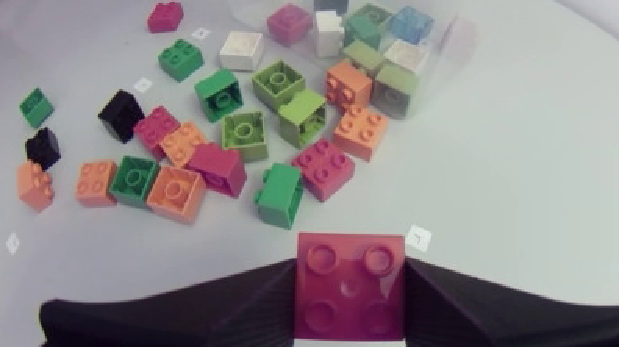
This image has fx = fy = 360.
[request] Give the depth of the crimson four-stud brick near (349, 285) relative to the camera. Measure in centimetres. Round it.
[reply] 10
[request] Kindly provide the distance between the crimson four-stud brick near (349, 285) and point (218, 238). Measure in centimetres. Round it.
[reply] 16
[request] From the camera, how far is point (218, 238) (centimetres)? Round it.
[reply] 24
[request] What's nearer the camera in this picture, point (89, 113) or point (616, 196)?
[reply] point (616, 196)
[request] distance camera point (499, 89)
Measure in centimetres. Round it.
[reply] 30
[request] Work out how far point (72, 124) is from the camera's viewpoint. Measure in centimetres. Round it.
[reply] 30
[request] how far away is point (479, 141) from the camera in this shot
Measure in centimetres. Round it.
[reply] 27
